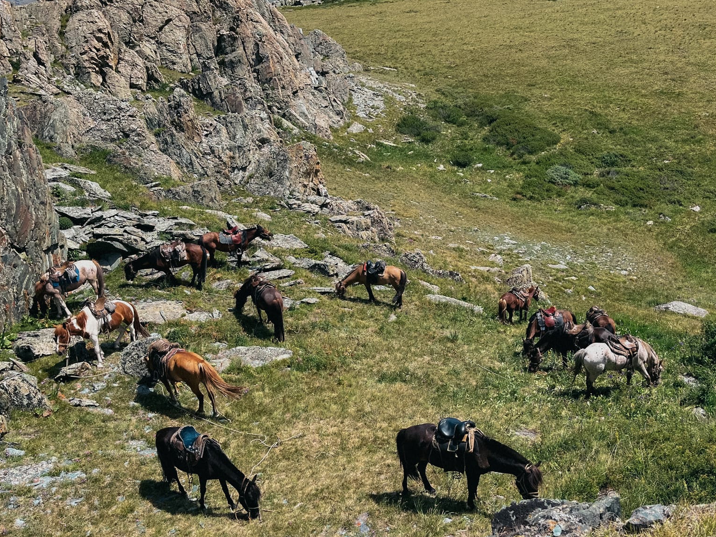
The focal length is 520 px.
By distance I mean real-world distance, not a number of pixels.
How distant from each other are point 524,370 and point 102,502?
11.4m

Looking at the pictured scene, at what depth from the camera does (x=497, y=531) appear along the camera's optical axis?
7373 mm

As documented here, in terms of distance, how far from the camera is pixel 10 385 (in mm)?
11742

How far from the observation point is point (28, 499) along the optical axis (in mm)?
9461

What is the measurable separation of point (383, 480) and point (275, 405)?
3786 mm

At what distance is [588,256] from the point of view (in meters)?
30.4

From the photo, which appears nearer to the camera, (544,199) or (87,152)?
(87,152)

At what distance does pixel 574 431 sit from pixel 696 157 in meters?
38.0

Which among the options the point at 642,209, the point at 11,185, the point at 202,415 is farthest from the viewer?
the point at 642,209

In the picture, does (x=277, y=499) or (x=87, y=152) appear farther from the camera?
(x=87, y=152)

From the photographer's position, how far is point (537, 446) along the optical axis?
1126 cm

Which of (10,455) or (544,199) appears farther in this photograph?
(544,199)

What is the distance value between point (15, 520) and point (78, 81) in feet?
103

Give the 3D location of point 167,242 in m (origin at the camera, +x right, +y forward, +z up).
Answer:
(-6.92, 19.23, 0.94)

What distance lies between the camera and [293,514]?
31.4 ft

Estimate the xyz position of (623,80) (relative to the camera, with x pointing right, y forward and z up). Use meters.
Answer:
(26.91, 52.31, 19.06)

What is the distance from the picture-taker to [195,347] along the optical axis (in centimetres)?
1522

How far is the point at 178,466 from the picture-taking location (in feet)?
31.8

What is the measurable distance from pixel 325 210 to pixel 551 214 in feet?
56.0

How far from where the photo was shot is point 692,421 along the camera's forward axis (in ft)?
36.7

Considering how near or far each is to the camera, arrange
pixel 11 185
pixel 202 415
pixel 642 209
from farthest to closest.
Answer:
pixel 642 209, pixel 11 185, pixel 202 415

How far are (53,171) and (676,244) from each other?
3504cm

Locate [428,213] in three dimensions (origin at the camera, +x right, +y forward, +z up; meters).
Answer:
(4.64, 34.24, 3.61)
